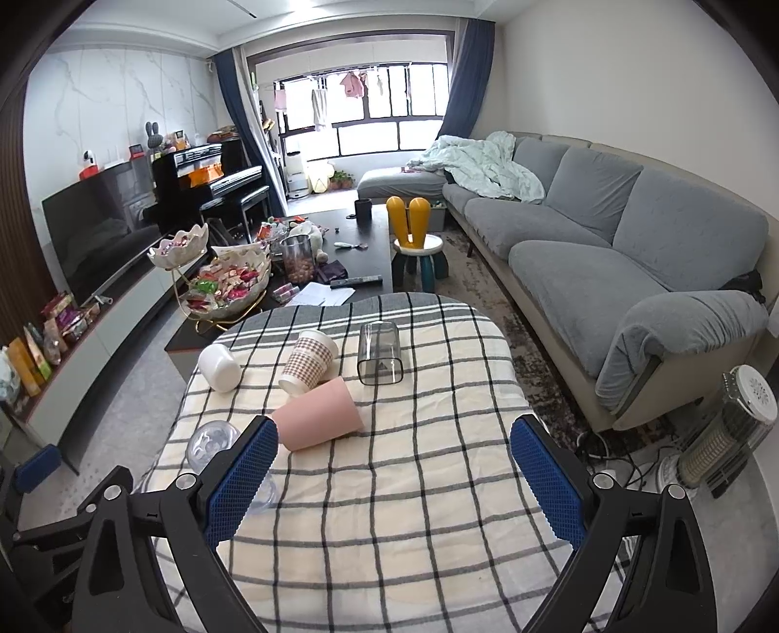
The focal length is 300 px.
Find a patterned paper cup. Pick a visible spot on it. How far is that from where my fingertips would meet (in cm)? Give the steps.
Where the fingertips would meet: pixel (396, 418), depth ≈ 12.9 cm
Patterned paper cup: pixel (315, 350), depth ≈ 43.8 cm
Forward = object depth − fingertip depth = 43.8 − 12.9 = 30.9 cm
Right of the fingertips ≈ -11.8 cm
Down from the fingertips ≈ -1.4 cm
Straight-line distance = √(forward² + right² + down²) = √(30.9² + (-11.8)² + (-1.4)²) = 33.1 cm
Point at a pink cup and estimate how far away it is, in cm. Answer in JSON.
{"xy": [323, 414], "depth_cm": 34.7}
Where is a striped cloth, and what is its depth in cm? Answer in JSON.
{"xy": [412, 524], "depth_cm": 28.4}
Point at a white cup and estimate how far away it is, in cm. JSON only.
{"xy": [217, 363], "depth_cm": 42.2}
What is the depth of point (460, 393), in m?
0.429
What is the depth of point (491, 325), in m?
0.548
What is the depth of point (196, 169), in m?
1.919
